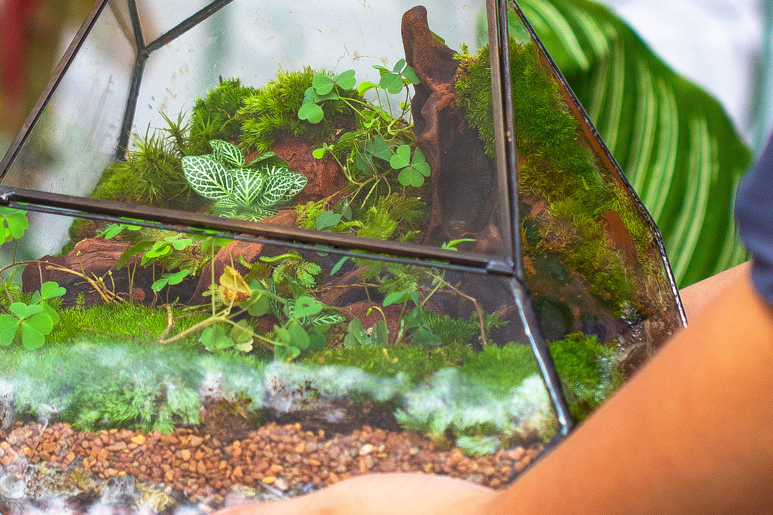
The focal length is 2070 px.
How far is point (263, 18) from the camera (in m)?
0.698
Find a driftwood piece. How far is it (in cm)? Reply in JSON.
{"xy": [450, 146], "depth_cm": 67.3}
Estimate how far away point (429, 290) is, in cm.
66.7
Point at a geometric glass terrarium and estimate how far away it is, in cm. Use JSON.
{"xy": [280, 255], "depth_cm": 67.5}
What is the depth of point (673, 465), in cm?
59.6
